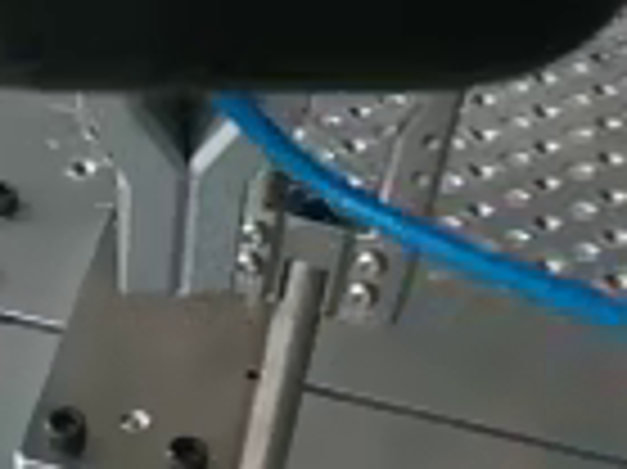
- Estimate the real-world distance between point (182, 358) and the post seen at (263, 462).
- The distance is about 10.0 centimetres.
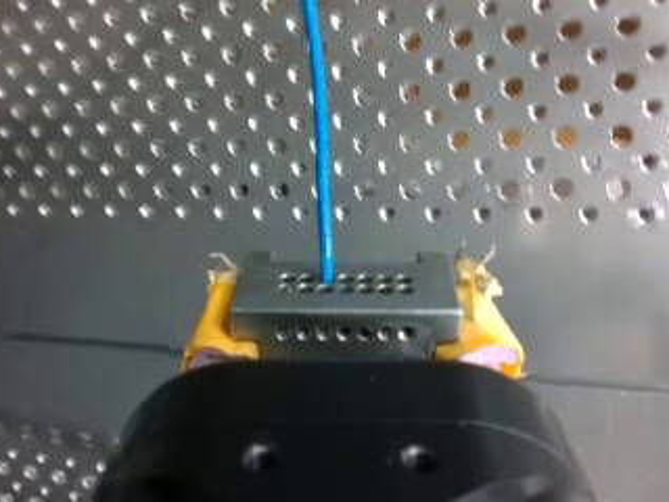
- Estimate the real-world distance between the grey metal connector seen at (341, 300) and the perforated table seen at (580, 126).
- The distance is about 16.4 centimetres.
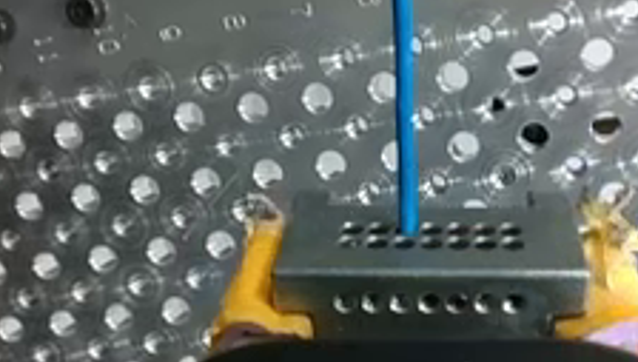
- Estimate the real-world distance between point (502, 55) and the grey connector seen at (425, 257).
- The distance is about 12.8 centimetres.
